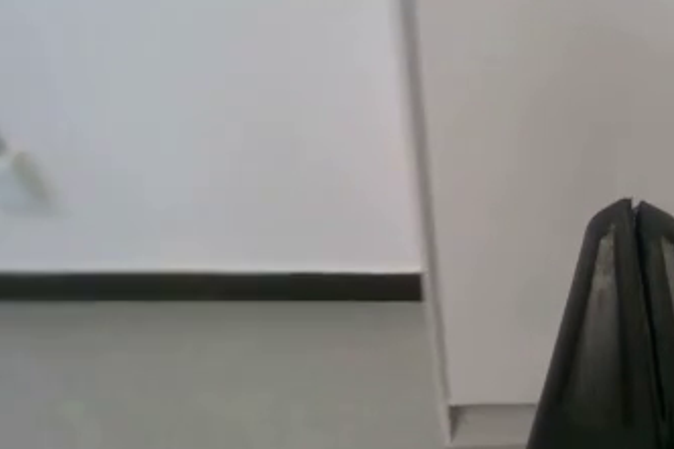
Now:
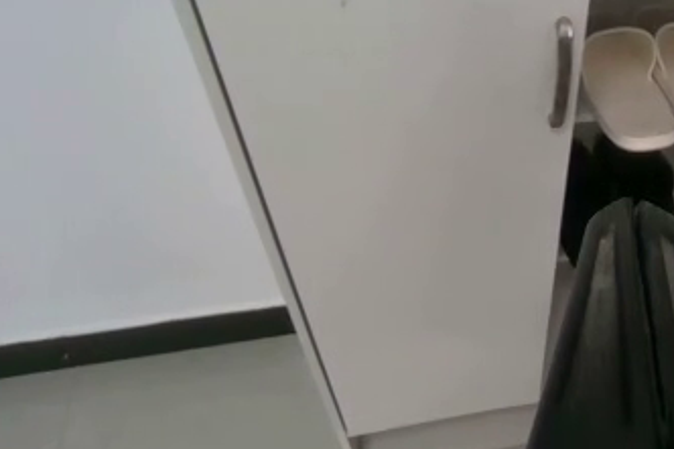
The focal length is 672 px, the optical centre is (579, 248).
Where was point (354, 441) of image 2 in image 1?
[452, 410]
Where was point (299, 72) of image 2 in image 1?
[483, 55]
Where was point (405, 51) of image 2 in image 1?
[581, 47]
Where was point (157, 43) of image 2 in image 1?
[337, 18]
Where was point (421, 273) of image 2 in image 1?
[550, 259]
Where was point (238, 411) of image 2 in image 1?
[347, 367]
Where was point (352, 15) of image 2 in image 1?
[541, 8]
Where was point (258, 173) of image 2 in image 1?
[427, 145]
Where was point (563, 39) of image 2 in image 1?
out of view
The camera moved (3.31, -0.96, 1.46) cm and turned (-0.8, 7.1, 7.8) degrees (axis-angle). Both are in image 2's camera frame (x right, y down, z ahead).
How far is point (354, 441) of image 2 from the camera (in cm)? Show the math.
Same point in image 1: (452, 410)
Lens distortion: small
With the camera's turn undone = (452, 410) rotated by (0.8, -7.1, -7.8) degrees = (388, 427)
Shift in x = 388 − 354 = 34 px
Pixels from centre = 388 − 579 = -191 px
Depth = (focal length × move right − pixels from centre × move ahead) ÷ shift = (672 × 3.31 − (-191) × 1.46) ÷ 34 = (2224.32 − (-278.86)) ÷ 34 = 2503.18 ÷ 34 = 73.6 cm
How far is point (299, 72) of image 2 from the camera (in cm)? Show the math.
Same point in image 1: (483, 55)
Lens distortion: small
With the camera's turn undone = (483, 55) rotated by (0.8, -7.1, -7.8) degrees = (369, 60)
Shift in x = 369 − 299 = 70 px
Pixels from centre = 369 − 579 = -210 px
Depth = (focal length × move right − pixels from centre × move ahead) ÷ shift = (672 × 3.31 − (-210) × 1.46) ÷ 70 = (2224.32 − (-306.6)) ÷ 70 = 2530.92 ÷ 70 = 36.2 cm
